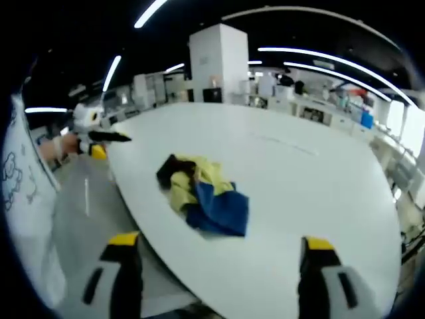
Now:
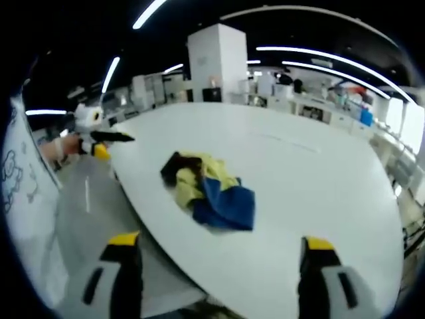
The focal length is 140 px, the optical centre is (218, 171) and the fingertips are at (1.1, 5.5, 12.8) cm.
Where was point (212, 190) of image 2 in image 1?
[205, 195]
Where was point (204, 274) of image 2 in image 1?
[196, 279]
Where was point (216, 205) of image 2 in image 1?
[209, 210]
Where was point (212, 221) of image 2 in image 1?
[205, 226]
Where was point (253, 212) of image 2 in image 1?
[247, 218]
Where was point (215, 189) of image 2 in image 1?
[209, 194]
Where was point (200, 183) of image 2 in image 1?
[193, 187]
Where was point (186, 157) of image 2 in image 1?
[181, 160]
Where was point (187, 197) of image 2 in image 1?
[181, 201]
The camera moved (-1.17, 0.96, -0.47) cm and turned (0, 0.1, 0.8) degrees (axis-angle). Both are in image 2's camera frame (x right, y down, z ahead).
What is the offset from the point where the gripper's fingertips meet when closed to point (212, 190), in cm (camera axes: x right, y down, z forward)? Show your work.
Same point in image 1: (205, 195)
Lens distortion: small
With the camera's turn undone = (205, 195) rotated by (0, -0.1, -0.8) degrees = (205, 195)
Parallax in x = 205 - 212 = -7 px, too small to triangulate
Depth ≈ 27.5 cm
Right of the camera = (x - centre x) · depth / focal length = (212 - 218) · 27.5 / 140 = -1.2 cm
Down from the camera = (y - centre y) · depth / focal length = (190 - 171) · 27.5 / 140 = 3.7 cm
Offset = (right, down, depth) - fingertips = (-1.2, 3.7, 27.5) - (1.1, 5.5, 12.8) = (-2.3, -1.8, 14.7) cm
Between the fingers? no
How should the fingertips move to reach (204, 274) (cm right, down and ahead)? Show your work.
Same point in image 1: (196, 279)
Lens distortion: too large to triangulate
Depth ≈ 17.5 cm
Right of the camera ≈ -2.2 cm
Down from the camera ≈ 16.2 cm
Offset = (right, down, depth) - fingertips = (-2.2, 16.2, 17.5) - (1.1, 5.5, 12.8) = (-3.3, 10.7, 4.7) cm
Between the fingers? no
